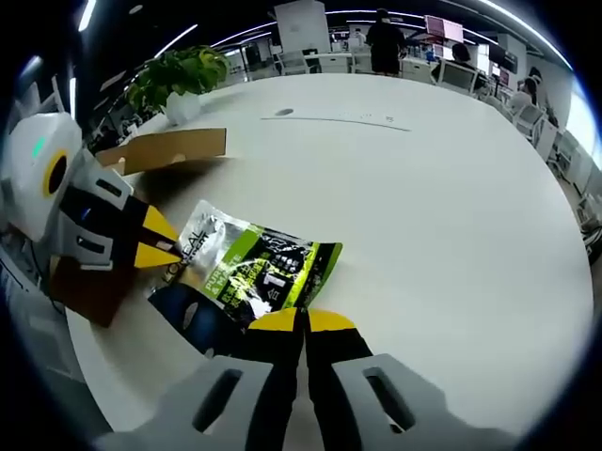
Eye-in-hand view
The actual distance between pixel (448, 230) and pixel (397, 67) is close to 2.67 m.
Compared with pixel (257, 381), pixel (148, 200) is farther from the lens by 0.21 m.
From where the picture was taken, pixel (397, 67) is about 1.66 m away.
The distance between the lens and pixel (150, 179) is 0.30 m.
